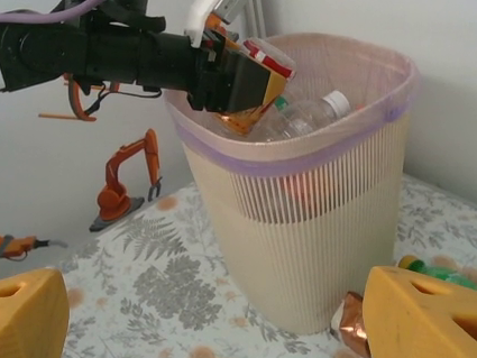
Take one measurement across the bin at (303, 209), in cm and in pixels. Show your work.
Physical size ~ 23.7 cm
Edges: (209, 216), (404, 144)
Size in pixels = sqrt((404 - 209)**2 + (216 - 144)**2) = 208 px
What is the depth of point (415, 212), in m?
0.69
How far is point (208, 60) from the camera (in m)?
0.42
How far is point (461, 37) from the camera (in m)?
0.63
